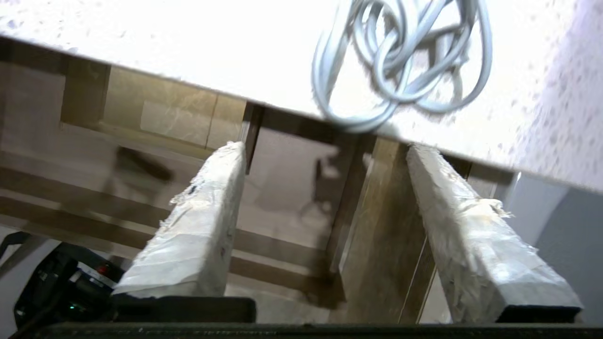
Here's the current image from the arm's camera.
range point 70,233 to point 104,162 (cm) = 21.5
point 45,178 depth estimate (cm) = 79.9
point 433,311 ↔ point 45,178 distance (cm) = 97.3
